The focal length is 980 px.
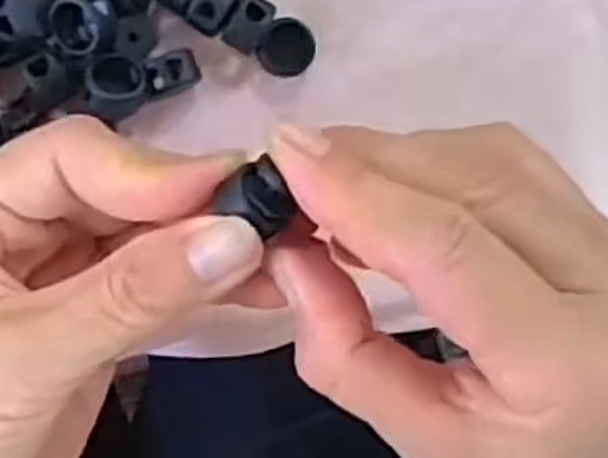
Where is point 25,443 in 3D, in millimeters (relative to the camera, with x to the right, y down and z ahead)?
(-64, 50, 227)

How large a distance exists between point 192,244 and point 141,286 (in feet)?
0.05

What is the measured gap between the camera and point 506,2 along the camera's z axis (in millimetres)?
309

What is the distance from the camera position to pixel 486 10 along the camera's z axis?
309 millimetres

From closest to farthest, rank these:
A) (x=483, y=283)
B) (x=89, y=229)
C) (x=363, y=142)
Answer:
(x=483, y=283) < (x=363, y=142) < (x=89, y=229)

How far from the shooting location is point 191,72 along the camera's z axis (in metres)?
0.29

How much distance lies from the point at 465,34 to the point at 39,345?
168mm

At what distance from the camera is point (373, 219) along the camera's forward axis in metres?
0.21

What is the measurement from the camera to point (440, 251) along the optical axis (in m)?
0.20

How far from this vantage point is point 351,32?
30.2cm

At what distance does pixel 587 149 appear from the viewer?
1.031 ft

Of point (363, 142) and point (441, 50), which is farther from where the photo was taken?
point (441, 50)

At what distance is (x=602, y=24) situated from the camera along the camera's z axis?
311 mm

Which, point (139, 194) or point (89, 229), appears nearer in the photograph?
point (139, 194)

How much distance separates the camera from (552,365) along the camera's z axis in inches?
7.75

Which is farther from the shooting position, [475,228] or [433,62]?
[433,62]

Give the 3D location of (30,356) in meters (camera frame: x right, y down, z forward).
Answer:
(-0.060, 0.028, 0.217)

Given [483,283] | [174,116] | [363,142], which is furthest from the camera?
[174,116]

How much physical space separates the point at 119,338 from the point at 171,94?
0.10m

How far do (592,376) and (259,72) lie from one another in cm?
14.8

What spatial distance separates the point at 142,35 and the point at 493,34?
110 mm

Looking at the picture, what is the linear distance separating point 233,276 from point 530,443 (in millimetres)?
75

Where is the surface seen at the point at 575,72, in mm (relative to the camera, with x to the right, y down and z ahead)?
(88, -51, 313)
